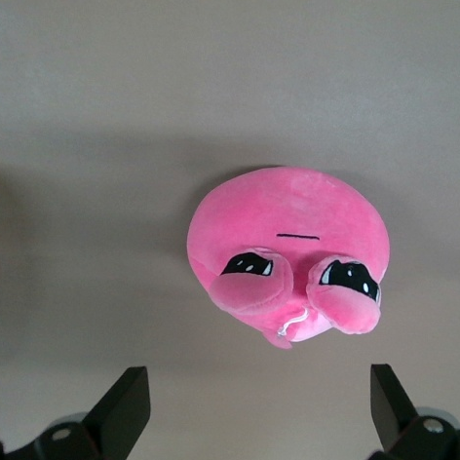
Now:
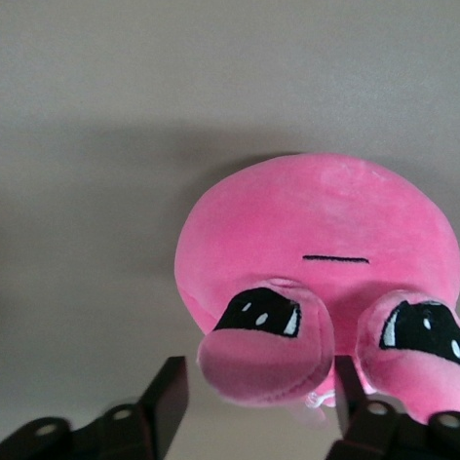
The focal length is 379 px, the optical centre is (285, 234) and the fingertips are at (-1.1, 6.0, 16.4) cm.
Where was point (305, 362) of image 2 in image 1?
[274, 288]
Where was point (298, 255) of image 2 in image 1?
[273, 234]
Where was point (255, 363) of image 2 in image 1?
[245, 288]
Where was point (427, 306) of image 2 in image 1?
[351, 264]
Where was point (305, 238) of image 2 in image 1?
[278, 223]
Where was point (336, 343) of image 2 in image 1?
[294, 283]
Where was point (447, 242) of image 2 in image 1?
[377, 230]
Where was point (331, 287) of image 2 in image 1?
[294, 253]
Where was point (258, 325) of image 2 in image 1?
[247, 271]
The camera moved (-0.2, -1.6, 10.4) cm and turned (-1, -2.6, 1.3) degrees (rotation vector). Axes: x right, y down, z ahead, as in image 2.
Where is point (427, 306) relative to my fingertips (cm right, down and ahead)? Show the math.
Match in image 1: (351, 264)
Lens distortion: small
Without the rotation = (351, 264) rotated by (1, 2.6, -1.3) degrees = (369, 256)
Disparity in x = 369 - 427 = -58 px
Pixels from centre = 369 - 285 = 84 px
Depth = (focal length * move right - pixels from centre * move ahead) / disparity = (379 * (-0.2) - 84 * 10.4) / (-58) = (-75.8 - 873.6) / (-58) = -949.4 / (-58) = 16.4 cm
Right of the camera = (x - centre x) * depth / focal length = (427 - 285) * 16.4 / 379 = 6.1 cm
Down from the camera = (y - centre y) * depth / focal length = (306 - 234) * 16.4 / 379 = 3.1 cm
From the fingertips = (right, down, depth) - fingertips = (6.1, 3.1, 16.4) - (-1.1, 6.0, 16.4) = (7.2, -2.9, 0.0) cm
Would the fingertips close on that exact spot? no
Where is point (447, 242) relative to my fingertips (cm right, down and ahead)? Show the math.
Match in image 1: (377, 230)
Lens distortion: small
Without the rotation = (377, 230) rotated by (1, 2.6, -1.3) degrees = (395, 221)
Disparity in x = 395 - 447 = -52 px
Pixels from centre = 395 - 285 = 110 px
Depth = (focal length * move right - pixels from centre * move ahead) / disparity = (379 * (-0.2) - 110 * 10.4) / (-52) = (-75.8 - 1144) / (-52) = -1219.8 / (-52) = 23.5 cm
Right of the camera ~ 10.2 cm
Down from the camera ~ 0.5 cm
From the fingertips = (right, down, depth) - fingertips = (10.2, 0.5, 23.5) - (-1.1, 6.0, 16.4) = (11.3, -5.5, 7.1) cm
Would the fingertips close on that exact spot? no
